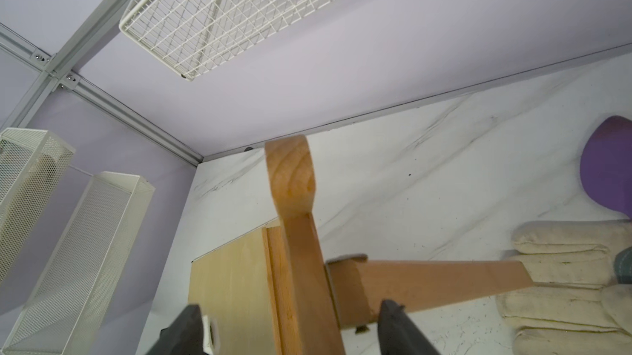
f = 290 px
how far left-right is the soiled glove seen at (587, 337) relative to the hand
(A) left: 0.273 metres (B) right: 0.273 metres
(B) right: 0.273 metres
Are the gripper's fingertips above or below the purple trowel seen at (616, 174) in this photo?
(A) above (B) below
(B) below
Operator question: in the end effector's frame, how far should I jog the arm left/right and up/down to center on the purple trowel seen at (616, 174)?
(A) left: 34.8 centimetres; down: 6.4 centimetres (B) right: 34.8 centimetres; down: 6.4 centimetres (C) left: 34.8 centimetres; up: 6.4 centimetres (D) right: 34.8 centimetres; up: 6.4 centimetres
(B) right: 34.8 centimetres; down: 6.4 centimetres
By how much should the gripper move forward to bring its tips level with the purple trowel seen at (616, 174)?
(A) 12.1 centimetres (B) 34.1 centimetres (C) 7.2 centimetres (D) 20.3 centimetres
(D) 20.3 centimetres
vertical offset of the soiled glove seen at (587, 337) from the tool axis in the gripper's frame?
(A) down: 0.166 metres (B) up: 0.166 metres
(A) down: 0.166 metres
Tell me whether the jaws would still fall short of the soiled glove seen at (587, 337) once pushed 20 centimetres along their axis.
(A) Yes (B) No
(B) No
